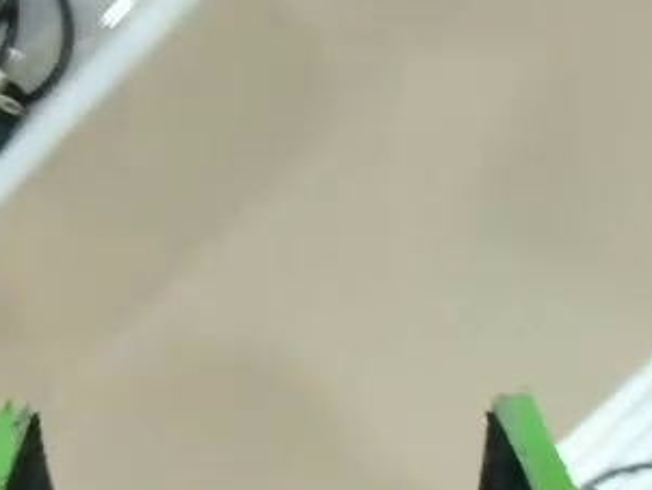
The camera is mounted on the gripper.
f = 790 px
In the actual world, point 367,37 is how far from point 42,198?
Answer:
0.192m
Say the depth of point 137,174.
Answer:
0.400m
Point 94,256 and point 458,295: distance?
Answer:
0.203m
